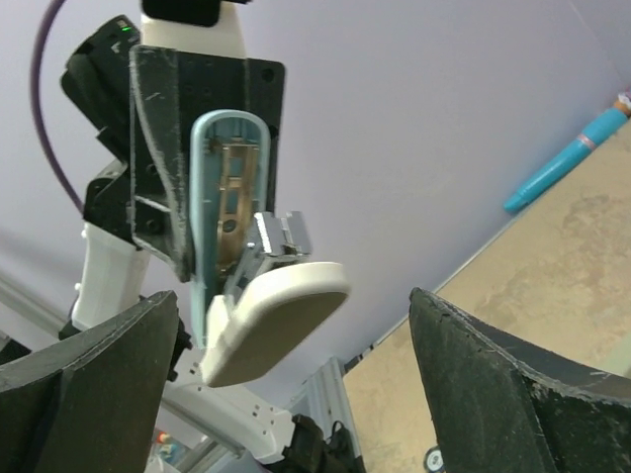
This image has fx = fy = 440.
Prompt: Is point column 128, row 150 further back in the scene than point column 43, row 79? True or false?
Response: False

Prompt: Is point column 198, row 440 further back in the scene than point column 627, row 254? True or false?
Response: True

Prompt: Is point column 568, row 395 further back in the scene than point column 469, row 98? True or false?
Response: False

